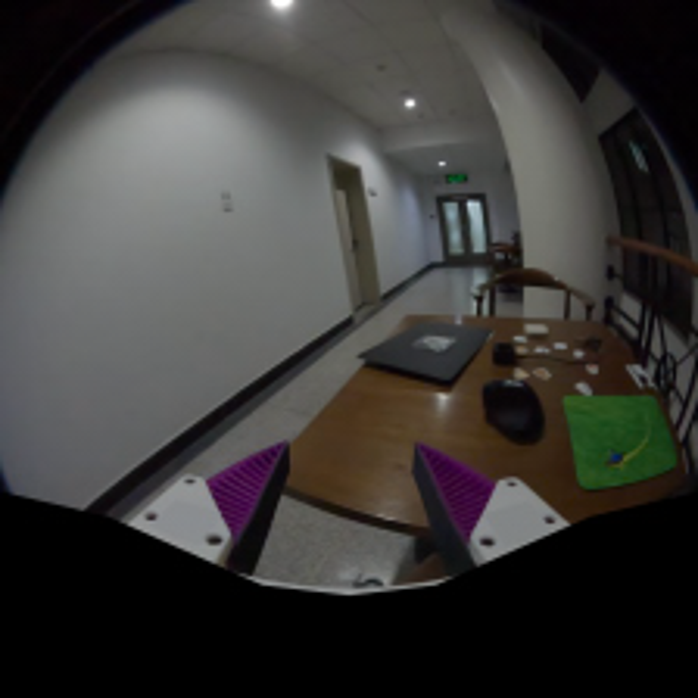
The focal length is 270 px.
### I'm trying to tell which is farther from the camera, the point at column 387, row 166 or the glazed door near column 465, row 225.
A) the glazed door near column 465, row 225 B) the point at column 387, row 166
A

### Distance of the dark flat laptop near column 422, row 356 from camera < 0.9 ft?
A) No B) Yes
A

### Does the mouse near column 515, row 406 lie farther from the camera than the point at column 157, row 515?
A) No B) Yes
B

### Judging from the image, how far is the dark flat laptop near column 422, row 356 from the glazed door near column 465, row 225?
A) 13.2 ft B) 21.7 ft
B

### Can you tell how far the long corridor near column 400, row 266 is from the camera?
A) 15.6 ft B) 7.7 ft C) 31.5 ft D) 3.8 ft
A

